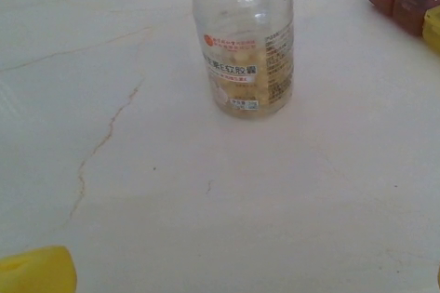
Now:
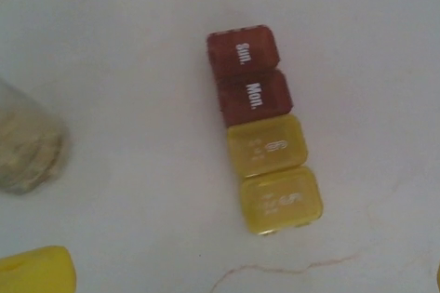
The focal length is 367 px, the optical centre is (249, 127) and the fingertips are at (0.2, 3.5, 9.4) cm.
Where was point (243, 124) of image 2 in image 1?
[437, 6]
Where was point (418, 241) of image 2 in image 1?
out of view
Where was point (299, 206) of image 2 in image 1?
out of view
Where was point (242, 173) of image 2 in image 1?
out of view
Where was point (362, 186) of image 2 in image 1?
out of view
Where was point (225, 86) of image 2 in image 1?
out of view
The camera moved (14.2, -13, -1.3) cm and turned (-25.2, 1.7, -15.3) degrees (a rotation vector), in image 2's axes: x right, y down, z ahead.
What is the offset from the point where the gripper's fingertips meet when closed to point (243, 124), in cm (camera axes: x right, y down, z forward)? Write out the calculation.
Same point in image 1: (437, 6)
Lens distortion: small
With the camera's turn undone = (437, 6) rotated by (25.2, -1.7, 15.3) degrees = (525, -137)
Disparity in x = 525 - 243 = 282 px
Pixels from centre = 525 - 249 = 276 px
Depth = (focal length * move right - pixels from centre * move ahead) / disparity = (367 * 14.2 - 276 * (-1.3)) / 282 = (5211.4 - (-358.8)) / 282 = 5570.2 / 282 = 19.8 cm
Right of the camera = (x - centre x) * depth / focal length = (243 - 249) * 19.8 / 367 = -0.3 cm
Down from the camera = (y - centre y) * depth / focal length = (124 - 127) * 19.8 / 367 = -0.2 cm
From the fingertips = (right, down, depth) - fingertips = (-0.3, -0.2, 19.8) - (0.2, 3.5, 9.4) = (-0.5, -3.7, 10.4) cm
Is that point where the fingertips would close? no
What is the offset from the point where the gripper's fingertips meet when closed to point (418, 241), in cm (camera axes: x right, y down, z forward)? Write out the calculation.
Same point in image 1: out of view, so can't triangulate
Estimated depth: about 21.1 cm
Right of the camera = (x - centre x) * depth / focal length = (418 - 249) * 21.1 / 367 = 9.7 cm
Down from the camera = (y - centre y) * depth / focal length = (241 - 127) * 21.1 / 367 = 6.6 cm
From the fingertips = (right, down, depth) - fingertips = (9.7, 6.6, 21.1) - (0.2, 3.5, 9.4) = (9.5, 3.1, 11.7) cm
Is that point where the fingertips would close? no
